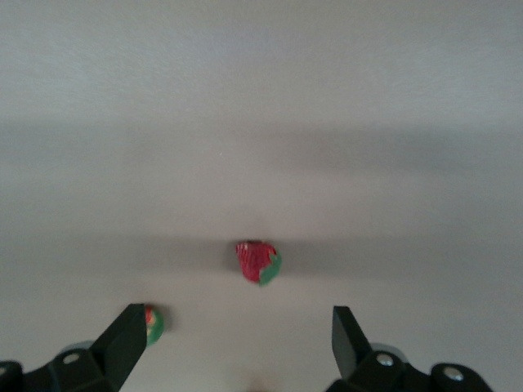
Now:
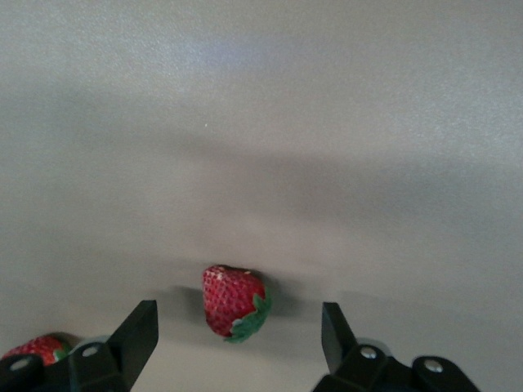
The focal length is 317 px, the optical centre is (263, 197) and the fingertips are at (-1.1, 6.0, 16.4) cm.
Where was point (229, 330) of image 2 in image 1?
[258, 278]
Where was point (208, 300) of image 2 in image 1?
[242, 261]
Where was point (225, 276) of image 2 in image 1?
[250, 247]
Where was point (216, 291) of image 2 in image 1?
[245, 256]
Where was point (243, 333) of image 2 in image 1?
[267, 278]
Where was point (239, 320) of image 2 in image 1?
[263, 271]
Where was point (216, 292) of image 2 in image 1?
[246, 257]
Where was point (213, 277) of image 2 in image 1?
[242, 248]
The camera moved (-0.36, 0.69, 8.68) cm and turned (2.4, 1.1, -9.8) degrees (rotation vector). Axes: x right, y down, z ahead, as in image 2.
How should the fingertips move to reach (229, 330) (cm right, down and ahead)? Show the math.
In image 1: (258, 278)
Lens distortion: small
Corrected for the turn = (258, 278) rotated by (-2.4, -1.1, 9.8) degrees = (237, 290)
Shift in y = 290 − 330 = -40 px
Pixels from centre = 290 − 197 = 93 px
Depth = (focal length × move down − pixels from centre × move ahead) ÷ shift = (317 × 0.69 − 93 × 8.68) ÷ (-40) = (218.73 − 807.24) ÷ (-40) = -588.51 ÷ (-40) = 14.7 cm
Right of the camera = (x − centre x) × depth ÷ focal length = (229 − 263) × 14.7 ÷ 317 = -1.6 cm
Down from the camera = (y − centre y) × depth ÷ focal length = (330 − 197) × 14.7 ÷ 317 = 6.2 cm
Offset = (right, down, depth) − fingertips = (-1.6, 6.2, 14.7) − (-1.1, 6.0, 16.4) = (-0.5, 0.2, -1.7) cm
Between the fingers? yes
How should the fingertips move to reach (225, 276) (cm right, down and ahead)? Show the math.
In image 1: (250, 247)
Lens distortion: small
Corrected for the turn = (250, 247) rotated by (-2.4, -1.1, 9.8) degrees = (234, 257)
Shift in y = 257 − 276 = -19 px
Pixels from centre = 257 − 197 = 60 px
Depth = (focal length × move down − pixels from centre × move ahead) ÷ shift = (317 × 0.69 − 60 × 8.68) ÷ (-19) = (218.73 − 520.8) ÷ (-19) = -302.07 ÷ (-19) = 15.9 cm
Right of the camera = (x − centre x) × depth ÷ focal length = (225 − 263) × 15.9 ÷ 317 = -1.9 cm
Down from the camera = (y − centre y) × depth ÷ focal length = (276 − 197) × 15.9 ÷ 317 = 4.0 cm
Offset = (right, down, depth) − fingertips = (-1.9, 4.0, 15.9) − (-1.1, 6.0, 16.4) = (-0.8, -2.0, -0.5) cm
Between the fingers? no
